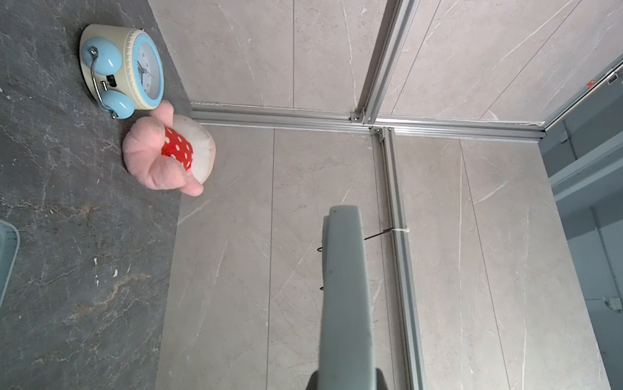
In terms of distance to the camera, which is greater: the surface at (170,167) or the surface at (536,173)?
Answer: surface at (536,173)
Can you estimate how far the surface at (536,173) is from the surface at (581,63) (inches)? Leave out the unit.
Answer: 10.8
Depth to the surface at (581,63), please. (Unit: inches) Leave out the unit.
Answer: 25.7
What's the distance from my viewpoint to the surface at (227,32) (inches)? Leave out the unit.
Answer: 24.4
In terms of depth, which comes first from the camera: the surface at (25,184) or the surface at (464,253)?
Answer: surface at (25,184)
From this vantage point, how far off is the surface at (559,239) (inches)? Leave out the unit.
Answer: 29.5
